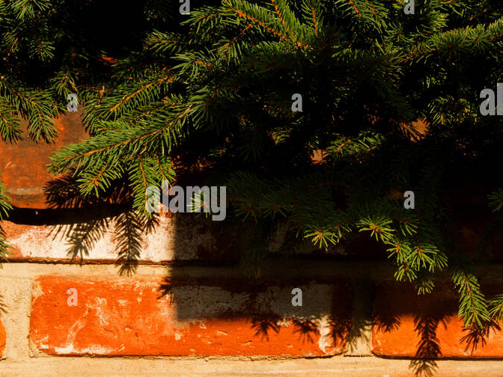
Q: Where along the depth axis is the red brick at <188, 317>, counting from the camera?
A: About 0.662m
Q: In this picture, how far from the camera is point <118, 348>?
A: About 0.659m
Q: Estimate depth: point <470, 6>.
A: About 0.593m
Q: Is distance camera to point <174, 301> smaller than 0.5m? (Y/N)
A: N
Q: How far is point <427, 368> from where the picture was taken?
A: About 0.677m
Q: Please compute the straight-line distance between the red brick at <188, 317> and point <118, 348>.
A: About 0.060m
